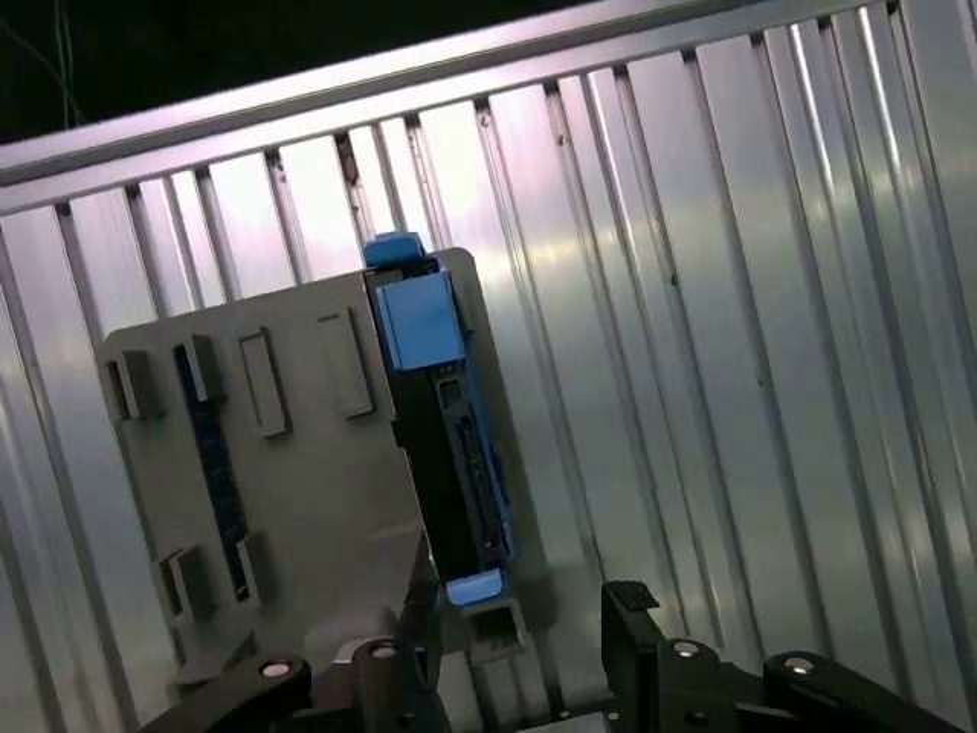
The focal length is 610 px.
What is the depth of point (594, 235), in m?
0.34
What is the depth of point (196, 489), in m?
0.33
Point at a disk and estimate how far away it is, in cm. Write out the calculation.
Pixel: (444, 443)
Edges: (394, 233), (482, 602)
Apparent size = √((482 - 394)² + (602 - 233)²) = 379 px
Actual size ≈ 10.9 cm
Depth = focal length × actual size / apparent size = 610 × 10.9 / 379 = 17.5 cm
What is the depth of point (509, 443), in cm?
33.8
